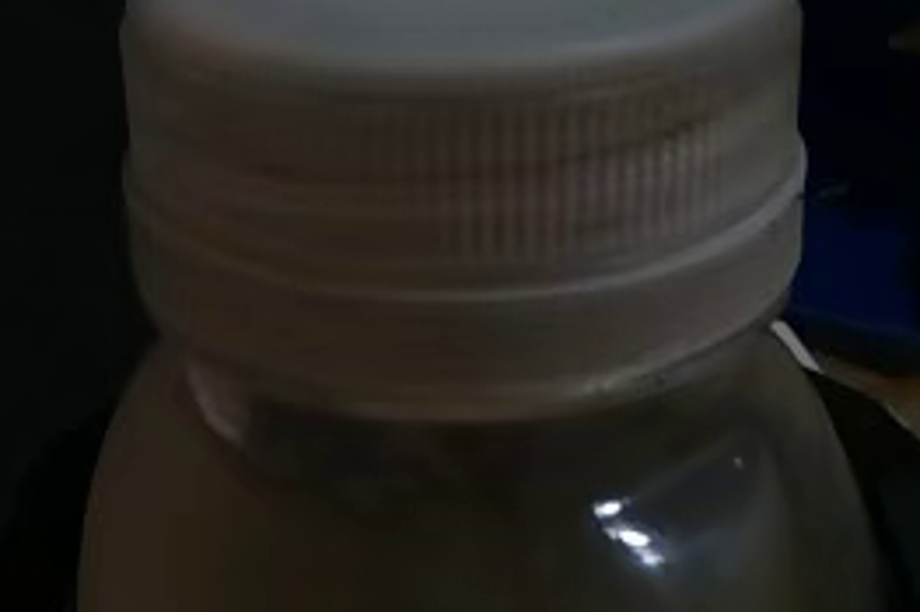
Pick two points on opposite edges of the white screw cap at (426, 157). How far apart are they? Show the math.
Real span ~ 3.4 cm
Opposite edges: (127, 157), (802, 157)
Apparent span = 802 - 127 = 675 px
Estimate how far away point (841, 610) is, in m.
0.071
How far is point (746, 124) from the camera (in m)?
0.066
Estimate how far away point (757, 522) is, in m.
0.068
